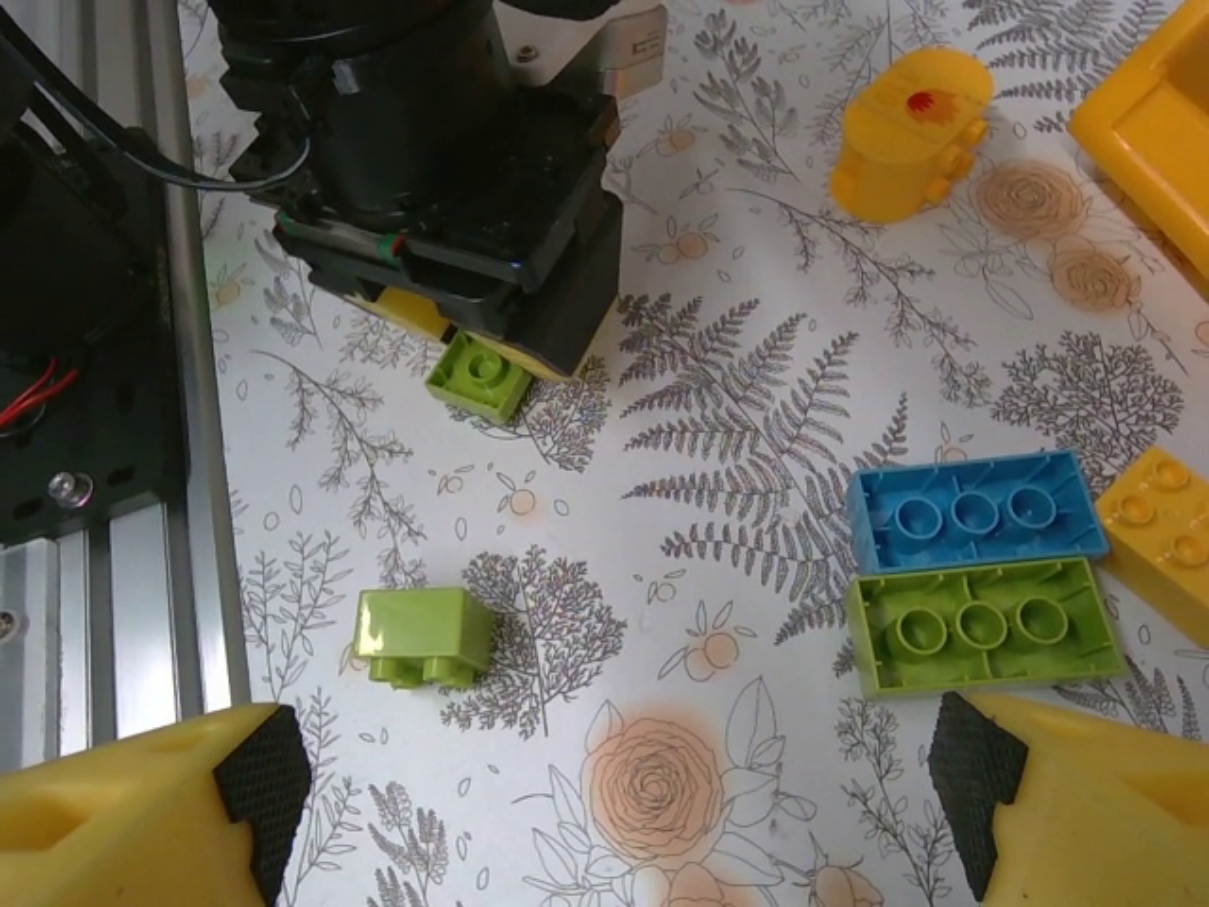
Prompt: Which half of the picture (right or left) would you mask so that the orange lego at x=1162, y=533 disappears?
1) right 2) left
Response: 1

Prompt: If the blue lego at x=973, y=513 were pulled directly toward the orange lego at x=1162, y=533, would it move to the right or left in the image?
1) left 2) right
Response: 2

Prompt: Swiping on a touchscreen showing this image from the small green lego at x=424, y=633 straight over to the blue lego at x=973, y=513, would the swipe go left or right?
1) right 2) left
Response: 1

